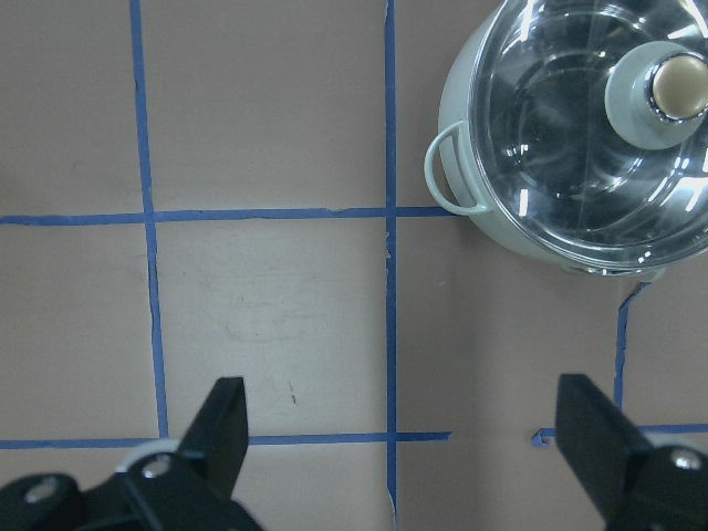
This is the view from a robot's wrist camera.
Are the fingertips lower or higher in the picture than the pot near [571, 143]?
lower
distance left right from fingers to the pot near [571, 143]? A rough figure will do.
16 cm to the right
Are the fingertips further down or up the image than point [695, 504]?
up
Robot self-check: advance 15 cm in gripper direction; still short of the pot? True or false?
true
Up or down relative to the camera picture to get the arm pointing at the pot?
up
